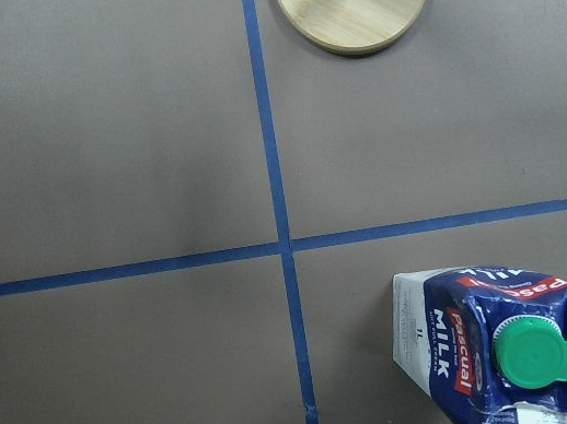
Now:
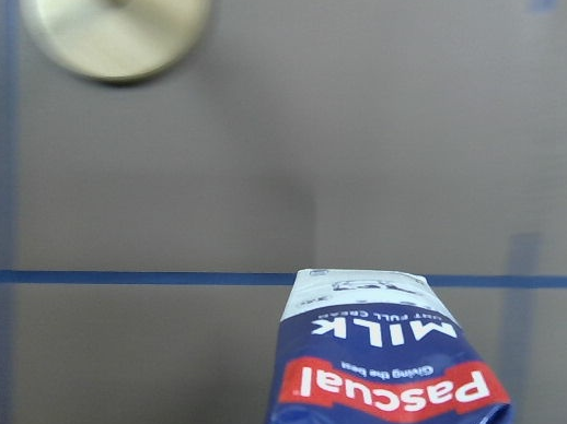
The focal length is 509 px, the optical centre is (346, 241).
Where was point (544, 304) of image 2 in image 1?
out of view
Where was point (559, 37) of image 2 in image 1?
out of view
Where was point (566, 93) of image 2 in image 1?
out of view
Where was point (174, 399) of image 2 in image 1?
hidden
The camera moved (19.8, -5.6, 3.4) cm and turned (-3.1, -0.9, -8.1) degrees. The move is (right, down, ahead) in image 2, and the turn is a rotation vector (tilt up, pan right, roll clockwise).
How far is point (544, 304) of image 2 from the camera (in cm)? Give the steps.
Match in image 1: out of view, so can't triangulate
Depth by eye ≈ 37.7 cm
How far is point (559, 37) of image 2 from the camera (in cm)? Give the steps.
Match in image 1: out of view, so can't triangulate
Depth by eye ≈ 36.3 cm
